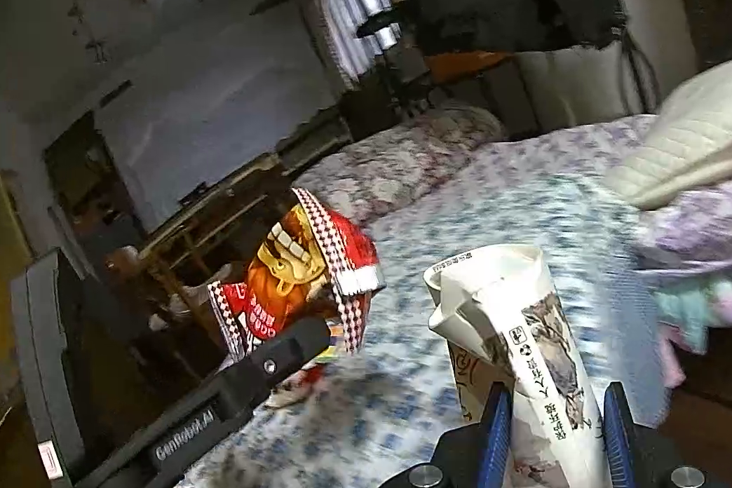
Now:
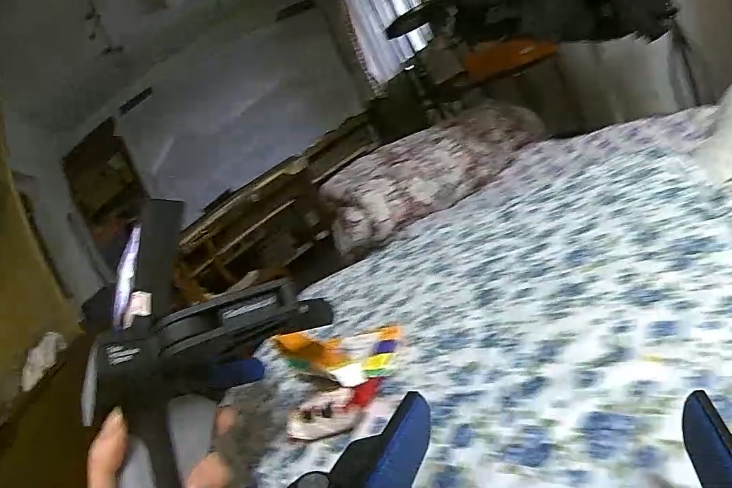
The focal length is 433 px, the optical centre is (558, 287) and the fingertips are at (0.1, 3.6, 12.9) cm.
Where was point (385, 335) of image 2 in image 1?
[331, 332]
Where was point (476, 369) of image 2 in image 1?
[386, 358]
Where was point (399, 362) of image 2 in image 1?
[339, 352]
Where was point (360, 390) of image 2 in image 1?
[310, 372]
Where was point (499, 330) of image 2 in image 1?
[405, 331]
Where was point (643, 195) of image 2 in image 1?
[529, 223]
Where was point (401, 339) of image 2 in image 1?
[341, 335]
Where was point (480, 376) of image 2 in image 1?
[387, 363]
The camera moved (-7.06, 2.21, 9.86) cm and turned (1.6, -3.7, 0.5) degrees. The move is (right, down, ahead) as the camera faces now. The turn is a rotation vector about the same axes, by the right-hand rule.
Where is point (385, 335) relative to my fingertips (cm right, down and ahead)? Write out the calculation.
Match in image 1: (331, 332)
Lens distortion: too large to triangulate
Depth: about 28.7 cm
Right of the camera: about -12.2 cm
Down from the camera: about 3.4 cm
From the fingertips = (right, down, depth) - fingertips = (-12.2, 3.4, 28.7) - (0.1, 3.6, 12.9) = (-12.3, -0.2, 15.8) cm
Between the fingers? no
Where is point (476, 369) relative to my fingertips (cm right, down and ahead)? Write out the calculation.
Match in image 1: (386, 358)
Lens distortion: too large to triangulate
Depth: about 22.9 cm
Right of the camera: about -4.5 cm
Down from the camera: about 4.5 cm
From the fingertips = (right, down, depth) - fingertips = (-4.5, 4.5, 22.9) - (0.1, 3.6, 12.9) = (-4.6, 0.9, 10.0) cm
Between the fingers? no
